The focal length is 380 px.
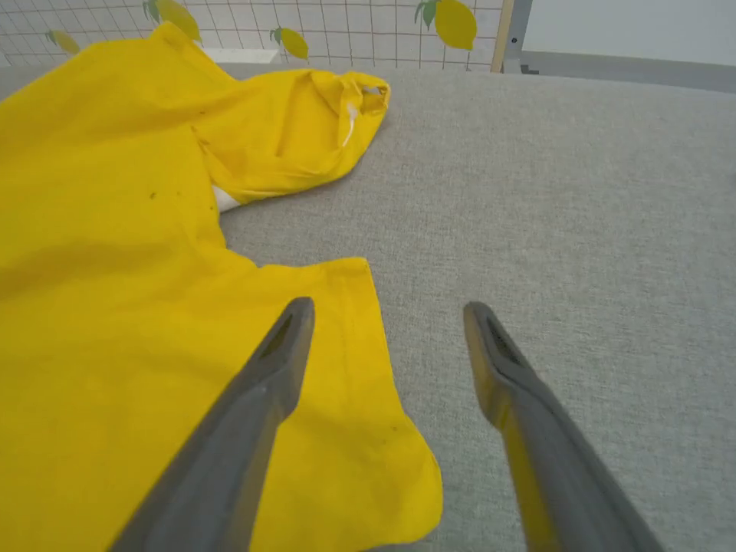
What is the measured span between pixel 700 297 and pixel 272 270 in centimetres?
20.7

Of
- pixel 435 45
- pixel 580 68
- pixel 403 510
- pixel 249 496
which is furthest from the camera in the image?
pixel 580 68

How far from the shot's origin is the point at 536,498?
0.063 metres

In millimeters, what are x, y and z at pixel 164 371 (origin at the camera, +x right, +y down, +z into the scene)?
(-87, 41, 163)

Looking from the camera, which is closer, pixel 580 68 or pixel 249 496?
pixel 249 496

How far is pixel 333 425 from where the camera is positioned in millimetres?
147

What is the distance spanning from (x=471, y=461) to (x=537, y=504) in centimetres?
8.7

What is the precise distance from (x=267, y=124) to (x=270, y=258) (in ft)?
0.322

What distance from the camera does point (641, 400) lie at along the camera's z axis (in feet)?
0.492

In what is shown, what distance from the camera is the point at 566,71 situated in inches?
34.53

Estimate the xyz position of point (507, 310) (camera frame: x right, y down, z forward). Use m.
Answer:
(0.065, 0.016, 0.175)

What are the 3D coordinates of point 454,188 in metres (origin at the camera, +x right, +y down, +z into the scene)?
(0.051, -0.052, 0.223)

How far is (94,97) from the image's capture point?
0.820ft

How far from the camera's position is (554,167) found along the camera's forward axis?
0.231 meters

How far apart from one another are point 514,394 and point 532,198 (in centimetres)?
16.8

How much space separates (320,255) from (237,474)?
0.477 feet

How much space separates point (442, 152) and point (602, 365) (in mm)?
154

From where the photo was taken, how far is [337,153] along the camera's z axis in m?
0.226

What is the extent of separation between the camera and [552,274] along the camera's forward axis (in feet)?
0.607

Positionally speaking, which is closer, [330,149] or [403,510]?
[403,510]

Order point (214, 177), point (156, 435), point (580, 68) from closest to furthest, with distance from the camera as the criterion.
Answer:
point (156, 435) < point (214, 177) < point (580, 68)

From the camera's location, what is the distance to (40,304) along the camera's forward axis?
0.591ft
